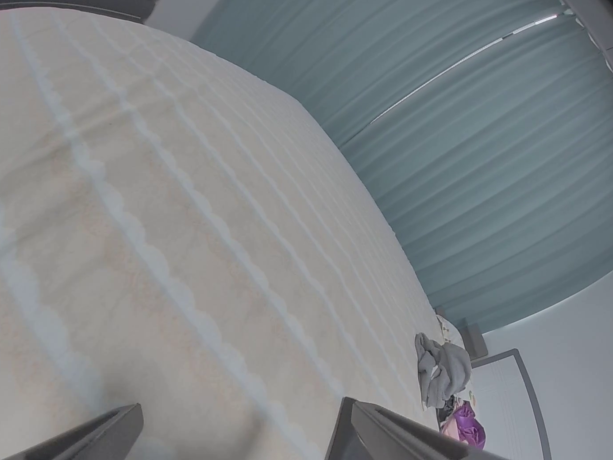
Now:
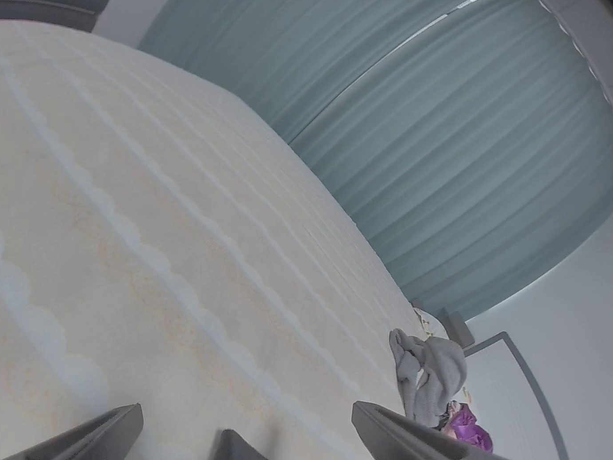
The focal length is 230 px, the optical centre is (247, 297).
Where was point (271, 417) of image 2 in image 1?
[362, 373]
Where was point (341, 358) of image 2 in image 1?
[387, 348]
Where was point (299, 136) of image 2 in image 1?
[348, 143]
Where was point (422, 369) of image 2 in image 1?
[436, 365]
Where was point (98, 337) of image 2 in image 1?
[311, 329]
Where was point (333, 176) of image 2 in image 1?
[376, 185]
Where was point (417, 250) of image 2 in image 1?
[446, 262]
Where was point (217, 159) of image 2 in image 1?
[317, 201]
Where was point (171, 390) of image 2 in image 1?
[334, 354]
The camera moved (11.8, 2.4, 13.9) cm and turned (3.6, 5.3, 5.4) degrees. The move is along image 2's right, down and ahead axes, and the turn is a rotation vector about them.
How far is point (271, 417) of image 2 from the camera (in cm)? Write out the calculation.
In image 1: (362, 373)
Lens distortion: too large to triangulate
Depth by eye ≈ 14.0 cm
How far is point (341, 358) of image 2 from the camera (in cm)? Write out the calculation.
In image 1: (387, 348)
Lens distortion: too large to triangulate
Depth by eye ≈ 24.2 cm
